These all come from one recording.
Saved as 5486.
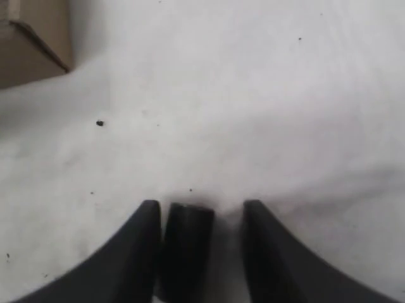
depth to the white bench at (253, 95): 14.0cm.
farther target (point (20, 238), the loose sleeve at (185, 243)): Point (20, 238).
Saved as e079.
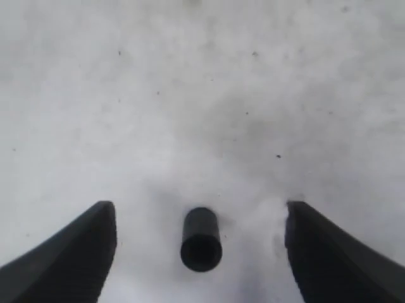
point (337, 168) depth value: 15.6cm.
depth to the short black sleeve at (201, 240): 13.2cm.
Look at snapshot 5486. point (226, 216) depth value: 12.8cm.
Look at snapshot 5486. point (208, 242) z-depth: 11.8cm.
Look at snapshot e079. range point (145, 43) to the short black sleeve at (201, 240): 9.2cm.
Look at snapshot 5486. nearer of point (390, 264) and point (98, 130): Point (390, 264).
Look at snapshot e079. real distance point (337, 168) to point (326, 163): 0.6cm.
